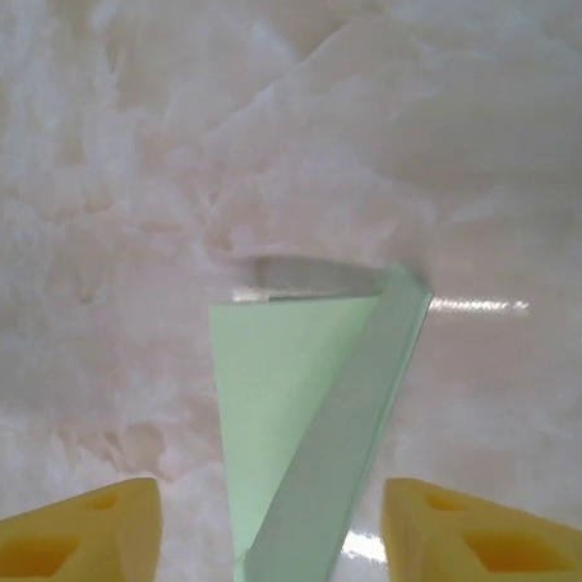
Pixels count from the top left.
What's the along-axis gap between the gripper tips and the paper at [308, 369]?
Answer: about 9.1 cm
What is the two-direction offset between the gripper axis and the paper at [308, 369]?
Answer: 1.4 cm right, 2.9 cm down
